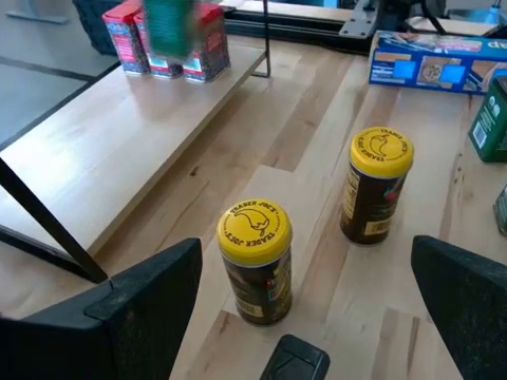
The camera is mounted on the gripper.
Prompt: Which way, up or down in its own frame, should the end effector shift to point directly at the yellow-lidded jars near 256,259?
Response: Down.

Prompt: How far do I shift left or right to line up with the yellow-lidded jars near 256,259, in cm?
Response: Left: 2.0 cm.

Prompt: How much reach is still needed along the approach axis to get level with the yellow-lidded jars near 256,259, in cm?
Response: 8.8 cm.

